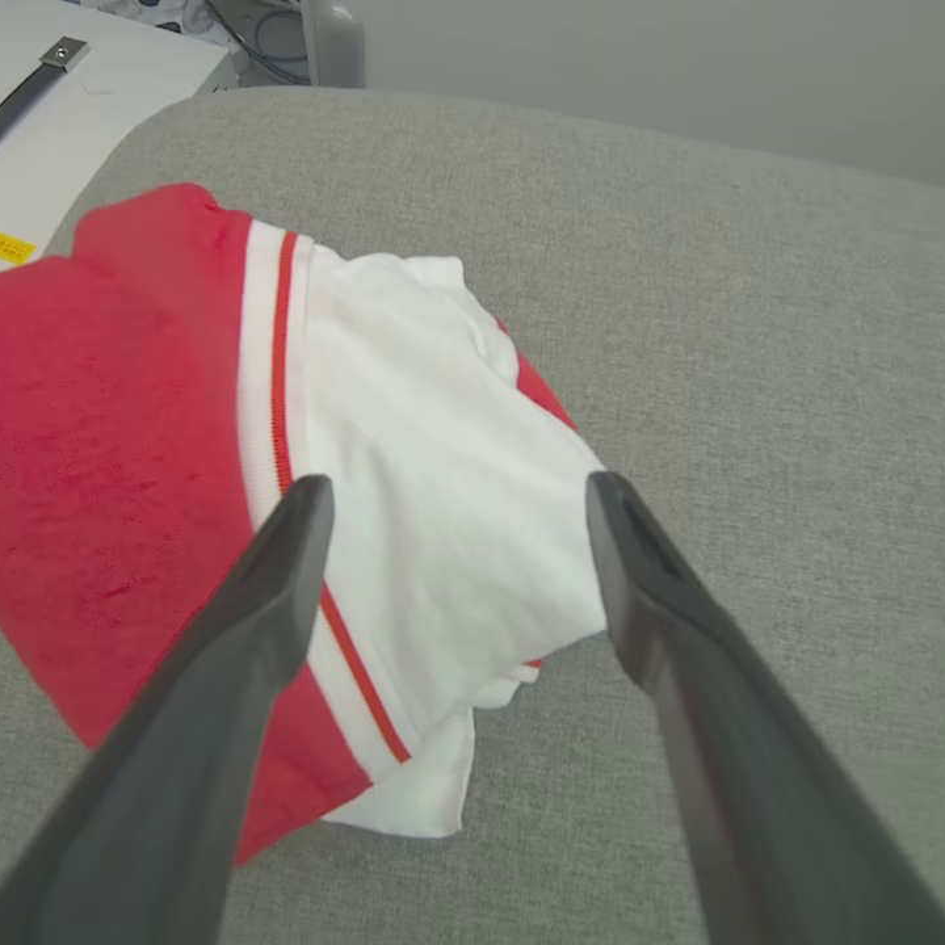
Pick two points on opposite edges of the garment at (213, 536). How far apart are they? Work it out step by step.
True span ≈ 14.4 cm
Edges: (30, 673), (499, 326)
Apparent span = √((499 − 30)² + (673 − 326)²) = 583 px
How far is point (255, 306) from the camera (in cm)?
16.8
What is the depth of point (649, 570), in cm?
8.3
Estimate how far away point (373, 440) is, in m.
0.158
